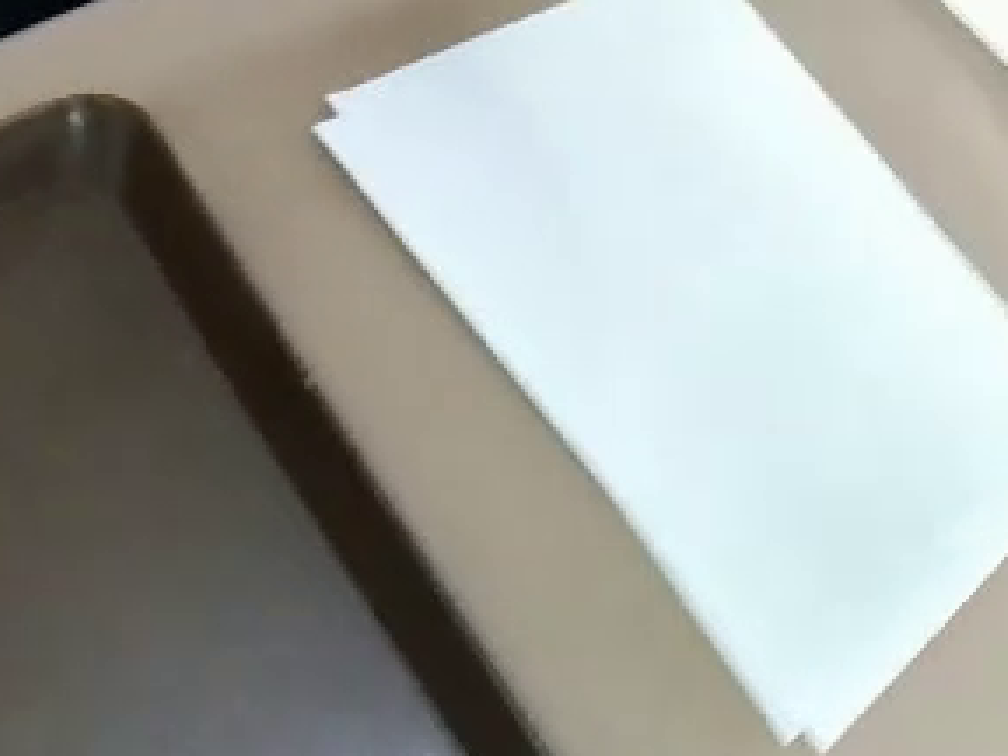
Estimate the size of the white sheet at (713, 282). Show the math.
True size ≈ 29.8 cm
Endpoints: (517, 24), (958, 603)
Apparent size = sqrt((958 - 517)^2 + (603 - 24)^2) = 728 px
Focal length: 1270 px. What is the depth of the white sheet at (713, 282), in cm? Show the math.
Depth = focal length * true size / apparent size = 1270 * 29.8 / 728 = 52.0 cm
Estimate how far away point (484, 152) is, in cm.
48.1
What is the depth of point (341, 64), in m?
0.478
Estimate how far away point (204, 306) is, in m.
0.414
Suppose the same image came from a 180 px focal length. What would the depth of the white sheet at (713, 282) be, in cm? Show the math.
Depth = focal length * true size / apparent size = 180 * 29.8 / 728 = 7.4 cm
